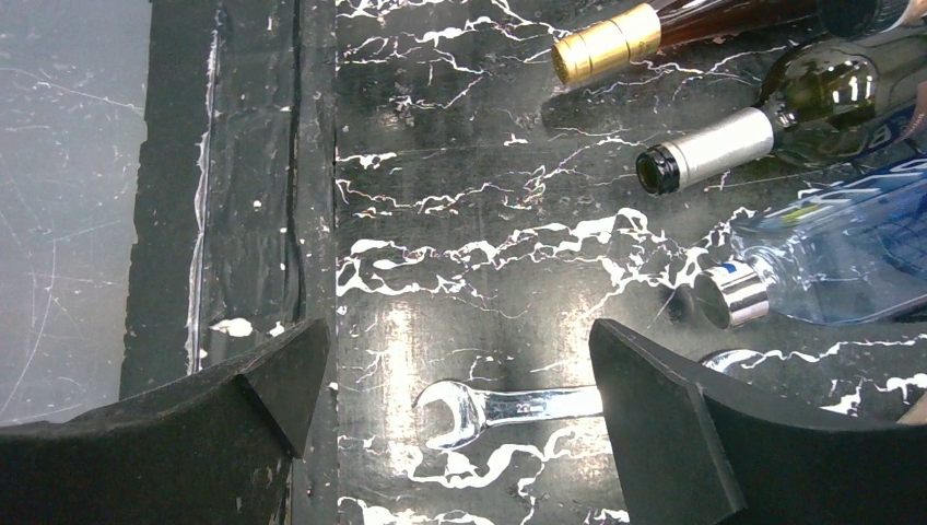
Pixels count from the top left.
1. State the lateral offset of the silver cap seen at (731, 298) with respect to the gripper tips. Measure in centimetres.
right 14.1
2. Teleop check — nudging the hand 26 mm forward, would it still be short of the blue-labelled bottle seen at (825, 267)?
Yes
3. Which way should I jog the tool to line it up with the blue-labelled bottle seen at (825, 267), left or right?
right
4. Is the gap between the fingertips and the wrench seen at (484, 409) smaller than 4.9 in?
No
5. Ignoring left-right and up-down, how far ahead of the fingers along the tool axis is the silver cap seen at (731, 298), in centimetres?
6.1
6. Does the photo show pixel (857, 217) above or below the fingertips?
Above
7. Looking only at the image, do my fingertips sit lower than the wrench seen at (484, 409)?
No
